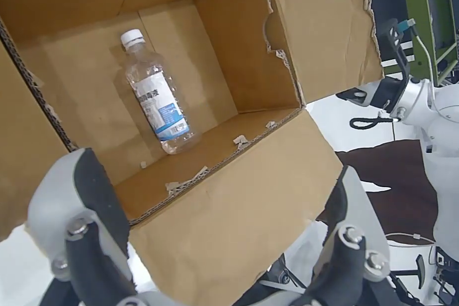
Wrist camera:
the lone bottle at pixel <155, 105> longest visible dimension (m):
0.18
the lone bottle at pixel <155, 105> est. width (m):
0.06
camera-to-box at pixel <221, 16> distance (m):
0.38
